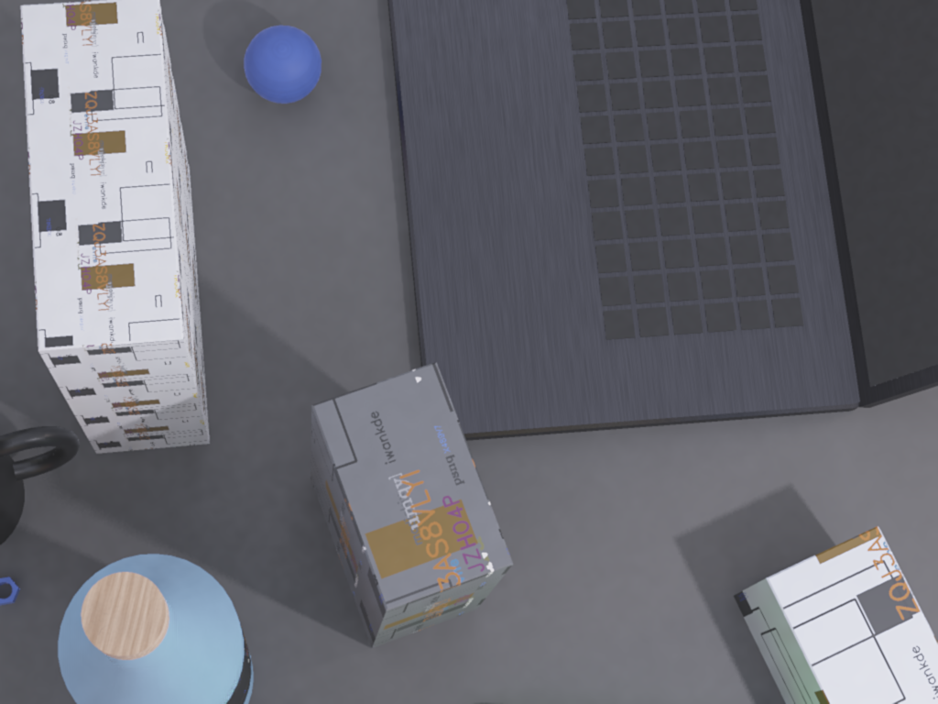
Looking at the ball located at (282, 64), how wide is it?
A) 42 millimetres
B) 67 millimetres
A

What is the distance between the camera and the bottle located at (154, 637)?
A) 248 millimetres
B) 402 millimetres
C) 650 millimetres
C

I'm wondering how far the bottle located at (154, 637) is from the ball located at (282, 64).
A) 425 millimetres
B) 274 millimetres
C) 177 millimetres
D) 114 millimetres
A

